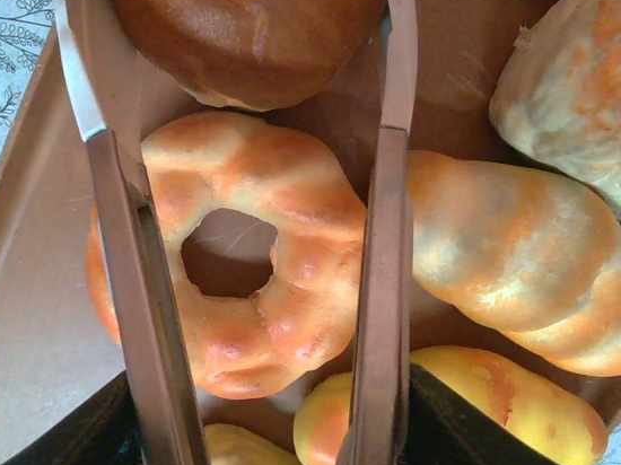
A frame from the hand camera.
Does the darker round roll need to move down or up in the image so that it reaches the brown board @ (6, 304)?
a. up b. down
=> b
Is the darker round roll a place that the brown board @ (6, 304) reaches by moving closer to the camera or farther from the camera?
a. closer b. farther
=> a
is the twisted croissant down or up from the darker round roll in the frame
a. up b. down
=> b
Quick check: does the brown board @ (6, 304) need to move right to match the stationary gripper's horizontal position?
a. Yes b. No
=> a
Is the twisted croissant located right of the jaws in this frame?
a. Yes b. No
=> a
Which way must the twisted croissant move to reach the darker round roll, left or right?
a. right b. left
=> b
